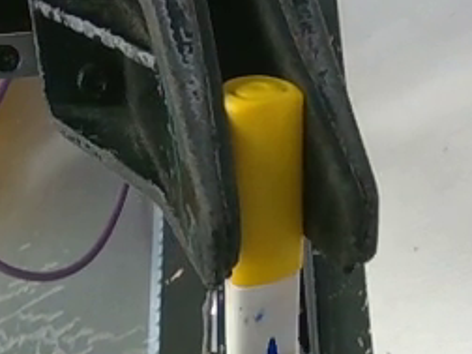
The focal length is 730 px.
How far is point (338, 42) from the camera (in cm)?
49.2
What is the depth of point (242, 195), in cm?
10.6
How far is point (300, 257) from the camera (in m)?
0.115
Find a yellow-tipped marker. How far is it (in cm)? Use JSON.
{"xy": [263, 105], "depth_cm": 10.0}
